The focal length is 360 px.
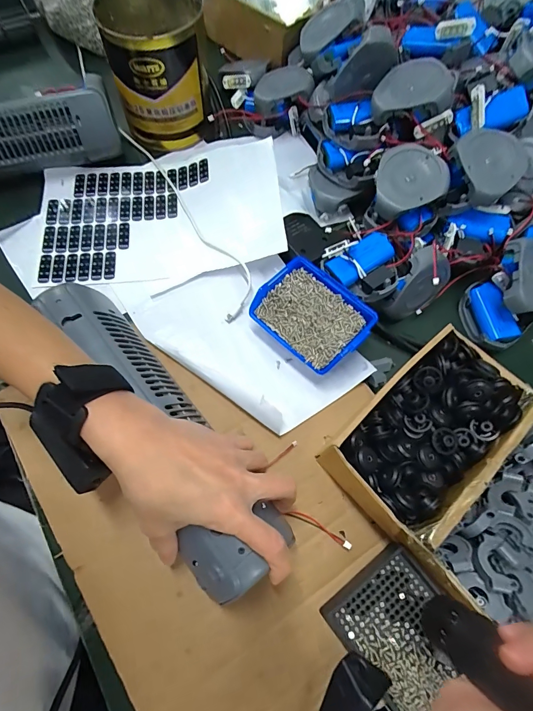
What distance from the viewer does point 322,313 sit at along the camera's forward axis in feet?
1.237

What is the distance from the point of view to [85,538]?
0.999 feet

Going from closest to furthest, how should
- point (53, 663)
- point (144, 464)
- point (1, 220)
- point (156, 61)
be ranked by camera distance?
1. point (144, 464)
2. point (53, 663)
3. point (156, 61)
4. point (1, 220)

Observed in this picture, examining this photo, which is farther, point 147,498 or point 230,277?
point 230,277

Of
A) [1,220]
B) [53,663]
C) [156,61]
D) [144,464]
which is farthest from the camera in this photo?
[1,220]

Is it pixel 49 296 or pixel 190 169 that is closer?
pixel 49 296

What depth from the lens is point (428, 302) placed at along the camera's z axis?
1.385 feet

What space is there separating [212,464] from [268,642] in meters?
0.173

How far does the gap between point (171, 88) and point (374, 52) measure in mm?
229

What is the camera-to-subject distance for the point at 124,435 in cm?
22.4

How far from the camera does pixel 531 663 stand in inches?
6.23

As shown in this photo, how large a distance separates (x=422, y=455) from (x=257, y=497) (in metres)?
0.156

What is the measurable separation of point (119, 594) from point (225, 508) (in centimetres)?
15.1

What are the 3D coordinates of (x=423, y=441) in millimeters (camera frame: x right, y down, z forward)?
(142, 80, 327)

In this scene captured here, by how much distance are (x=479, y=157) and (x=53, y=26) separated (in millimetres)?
563

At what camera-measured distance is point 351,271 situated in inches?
15.16

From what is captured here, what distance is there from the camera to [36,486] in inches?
12.61

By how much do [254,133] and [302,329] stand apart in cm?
30.9

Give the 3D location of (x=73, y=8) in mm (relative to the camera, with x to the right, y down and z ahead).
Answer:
(-254, -448, 512)

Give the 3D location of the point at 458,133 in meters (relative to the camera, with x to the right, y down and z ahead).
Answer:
(0.212, -0.243, 0.434)

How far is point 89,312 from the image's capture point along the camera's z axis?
1.067 feet

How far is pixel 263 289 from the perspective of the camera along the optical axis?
37.9 centimetres

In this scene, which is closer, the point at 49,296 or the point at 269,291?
the point at 49,296
